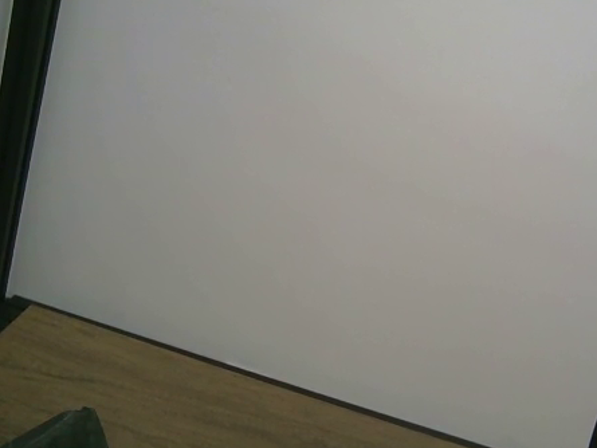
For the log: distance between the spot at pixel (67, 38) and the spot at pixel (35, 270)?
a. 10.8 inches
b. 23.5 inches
a
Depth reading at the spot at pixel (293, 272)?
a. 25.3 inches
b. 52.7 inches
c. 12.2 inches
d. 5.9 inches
a
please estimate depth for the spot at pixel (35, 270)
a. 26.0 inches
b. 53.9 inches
a
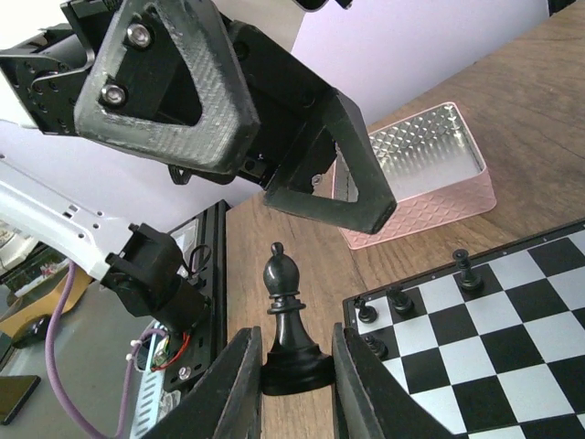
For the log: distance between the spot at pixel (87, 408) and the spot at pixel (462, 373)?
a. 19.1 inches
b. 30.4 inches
a
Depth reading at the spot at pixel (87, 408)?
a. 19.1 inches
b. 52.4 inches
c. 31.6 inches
a
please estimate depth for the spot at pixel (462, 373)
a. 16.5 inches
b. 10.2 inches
b
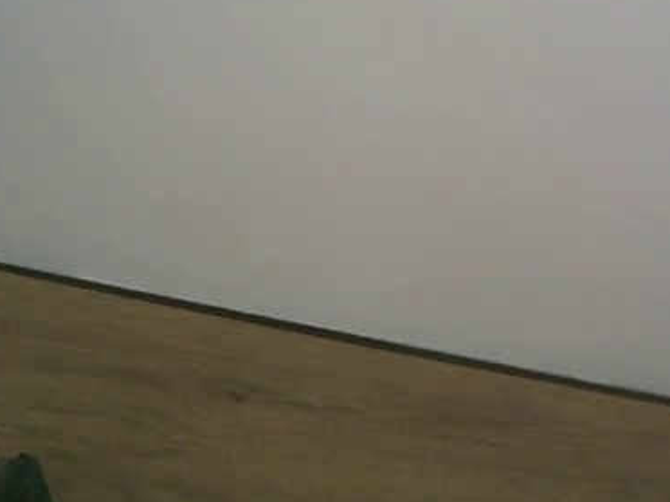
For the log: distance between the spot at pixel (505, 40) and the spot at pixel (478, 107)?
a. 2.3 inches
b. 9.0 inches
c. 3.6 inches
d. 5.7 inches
a
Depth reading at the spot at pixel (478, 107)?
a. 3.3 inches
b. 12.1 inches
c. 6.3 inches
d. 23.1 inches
d
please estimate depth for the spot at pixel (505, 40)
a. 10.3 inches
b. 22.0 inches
b
